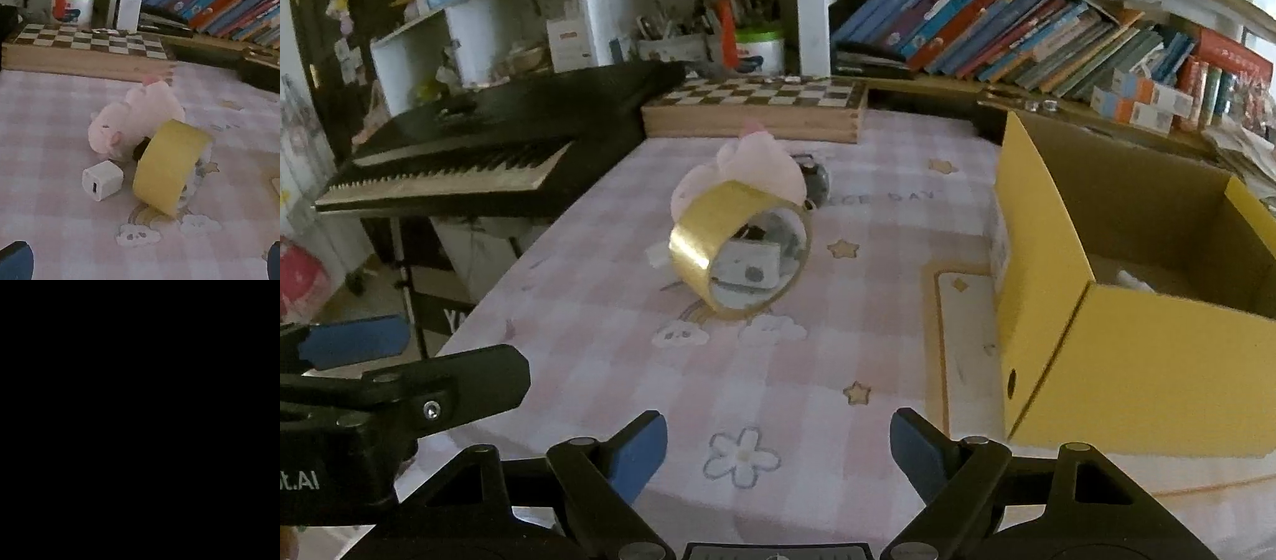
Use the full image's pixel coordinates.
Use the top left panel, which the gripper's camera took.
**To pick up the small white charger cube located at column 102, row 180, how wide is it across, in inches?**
To fit around the small white charger cube located at column 102, row 180, the fingers should spread 1.6 in.

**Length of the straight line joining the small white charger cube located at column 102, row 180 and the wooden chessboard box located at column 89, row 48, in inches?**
From the small white charger cube located at column 102, row 180 to the wooden chessboard box located at column 89, row 48 it is 11.8 in.

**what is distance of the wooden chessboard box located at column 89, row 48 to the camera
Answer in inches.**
The wooden chessboard box located at column 89, row 48 lies at roughly 21.9 in from the camera.

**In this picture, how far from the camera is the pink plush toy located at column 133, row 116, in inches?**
The distance between the lens and the pink plush toy located at column 133, row 116 is 14.5 in.

